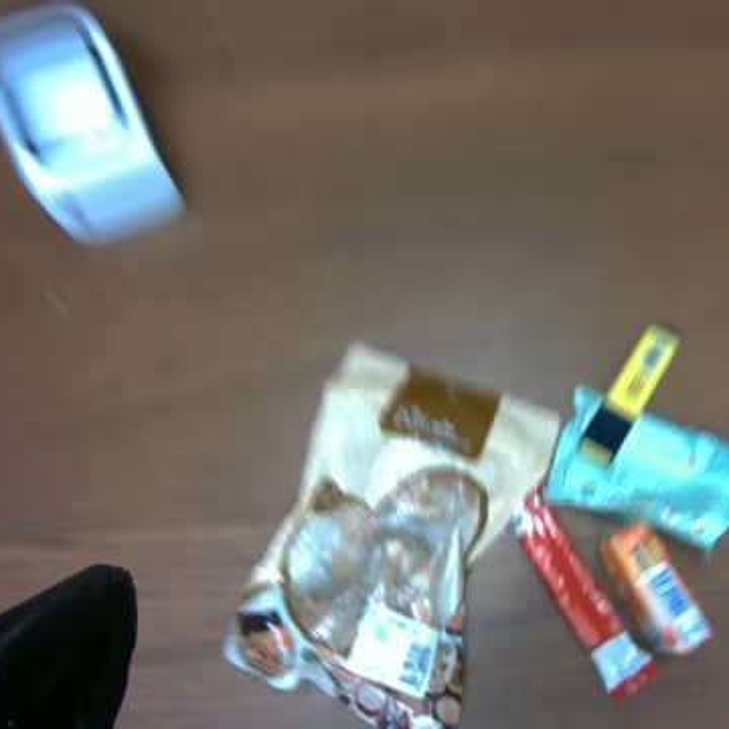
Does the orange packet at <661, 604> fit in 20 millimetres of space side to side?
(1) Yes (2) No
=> (2) No
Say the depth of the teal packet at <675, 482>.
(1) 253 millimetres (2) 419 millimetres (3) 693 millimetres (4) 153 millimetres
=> (2) 419 millimetres
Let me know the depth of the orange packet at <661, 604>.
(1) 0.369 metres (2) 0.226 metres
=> (1) 0.369 metres
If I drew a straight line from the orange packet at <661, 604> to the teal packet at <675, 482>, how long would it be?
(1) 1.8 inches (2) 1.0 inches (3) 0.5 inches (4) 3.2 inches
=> (4) 3.2 inches
